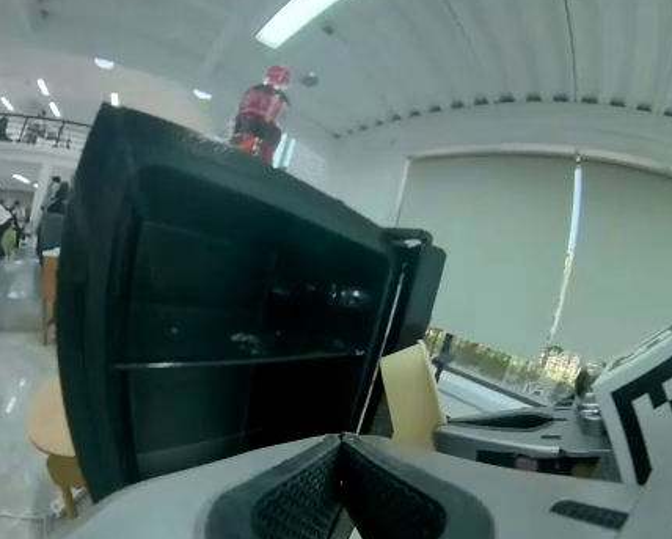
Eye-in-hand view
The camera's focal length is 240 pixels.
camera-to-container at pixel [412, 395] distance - 0.6 feet
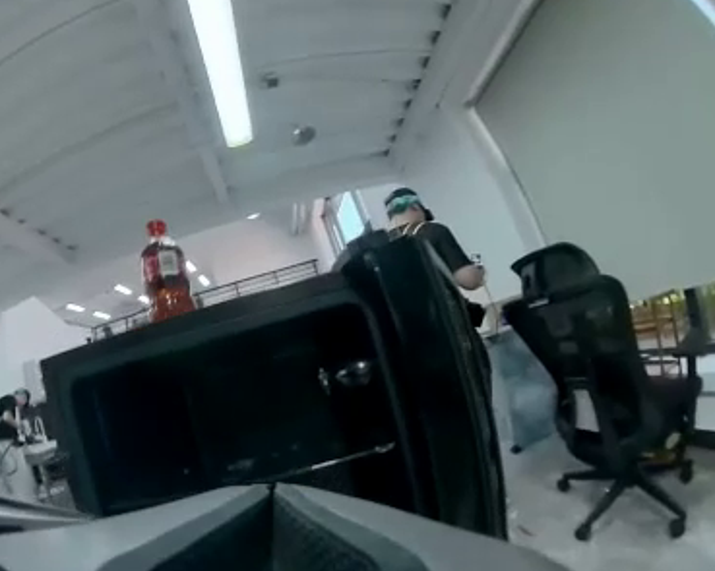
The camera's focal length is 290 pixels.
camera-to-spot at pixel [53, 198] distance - 5.3 feet
